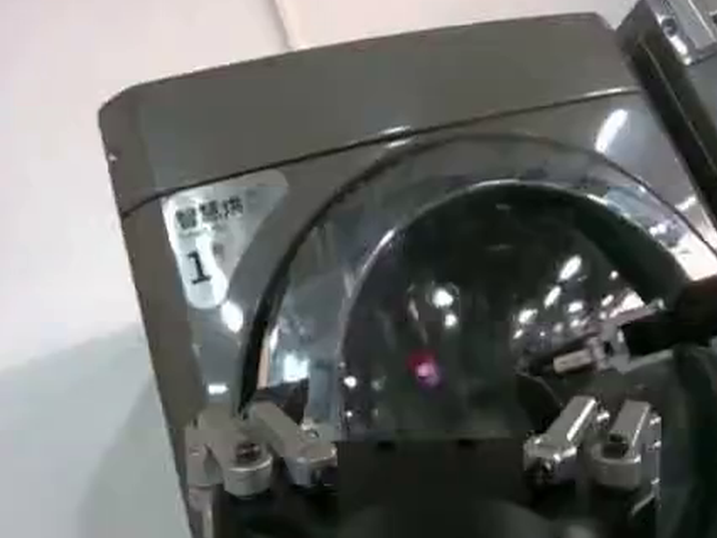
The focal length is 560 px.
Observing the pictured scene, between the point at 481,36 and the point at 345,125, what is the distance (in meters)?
0.251

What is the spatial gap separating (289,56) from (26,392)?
0.950 m

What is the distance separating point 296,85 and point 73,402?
90.6cm

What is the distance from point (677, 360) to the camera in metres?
0.541

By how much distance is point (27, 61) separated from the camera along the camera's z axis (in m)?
1.407

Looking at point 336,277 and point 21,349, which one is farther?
point 21,349

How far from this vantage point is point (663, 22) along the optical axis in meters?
0.746

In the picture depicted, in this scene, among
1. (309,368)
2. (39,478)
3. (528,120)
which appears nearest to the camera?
(309,368)

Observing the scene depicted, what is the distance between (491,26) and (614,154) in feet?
0.777

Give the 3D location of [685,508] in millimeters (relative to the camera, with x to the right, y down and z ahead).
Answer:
(308, 225, 509)

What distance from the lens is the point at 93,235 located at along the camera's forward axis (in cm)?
129.9

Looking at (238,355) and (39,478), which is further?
(39,478)

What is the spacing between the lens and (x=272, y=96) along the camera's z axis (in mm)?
598

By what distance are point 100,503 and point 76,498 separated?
0.046 meters

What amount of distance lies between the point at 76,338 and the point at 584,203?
3.561ft

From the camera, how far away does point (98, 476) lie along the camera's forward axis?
1.145m

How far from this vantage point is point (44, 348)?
120.6cm

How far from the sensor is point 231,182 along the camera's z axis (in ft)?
1.798

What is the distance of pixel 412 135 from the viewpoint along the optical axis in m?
0.616

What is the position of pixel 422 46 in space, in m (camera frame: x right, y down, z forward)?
(0.080, -0.275, 0.676)

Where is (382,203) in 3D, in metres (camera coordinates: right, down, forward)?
(0.024, -0.065, 0.546)

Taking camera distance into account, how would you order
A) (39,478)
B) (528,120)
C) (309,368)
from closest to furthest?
(309,368)
(528,120)
(39,478)

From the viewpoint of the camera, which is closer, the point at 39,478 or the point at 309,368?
the point at 309,368
